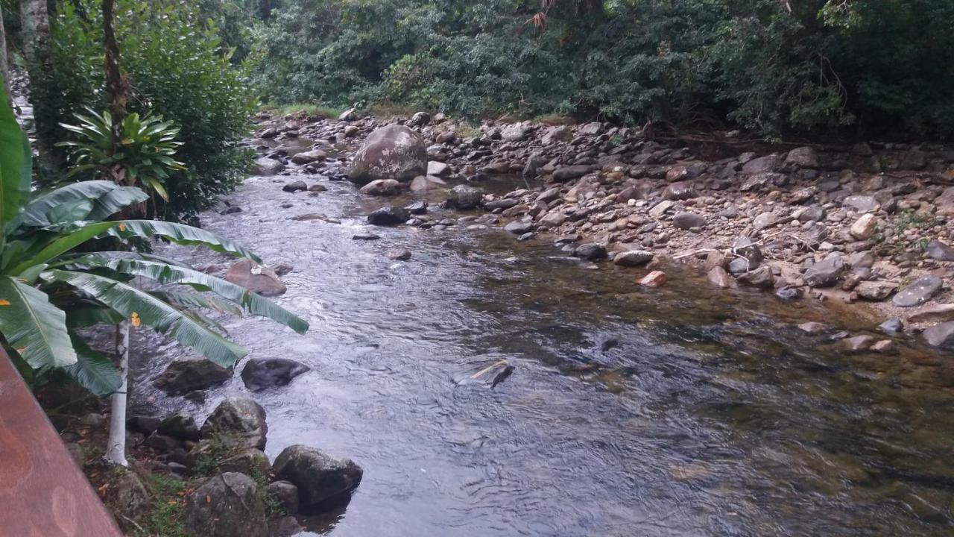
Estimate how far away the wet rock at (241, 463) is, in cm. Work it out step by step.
Opposite edges: (219, 463), (270, 473)
Physical size ~ 34.9 cm
Apparent size = sqrt((270 - 219)**2 + (473 - 463)**2) = 52 px
Focal length ~ 720 px
Depth = focal length * physical size / apparent size = 720 * 34.9 / 52 = 483.2 cm
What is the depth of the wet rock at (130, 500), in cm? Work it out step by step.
Opposite edges: (135, 472), (126, 527)
Physical size ~ 31.2 cm
Apparent size = sqrt((135 - 126)**2 + (527 - 472)**2) = 56 px
Depth = focal length * physical size / apparent size = 720 * 31.2 / 56 = 401.1 cm
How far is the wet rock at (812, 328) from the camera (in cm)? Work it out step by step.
Opposite edges: (797, 327), (827, 327)
Physical size ~ 32.7 cm
Apparent size = 827 - 797 = 30 px
Depth = focal length * physical size / apparent size = 720 * 32.7 / 30 = 784.8 cm
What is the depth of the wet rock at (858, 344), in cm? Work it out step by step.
Opposite edges: (842, 345), (874, 340)
Physical size ~ 33.0 cm
Apparent size = sqrt((874 - 842)**2 + (345 - 340)**2) = 32 px
Depth = focal length * physical size / apparent size = 720 * 33.0 / 32 = 742.5 cm
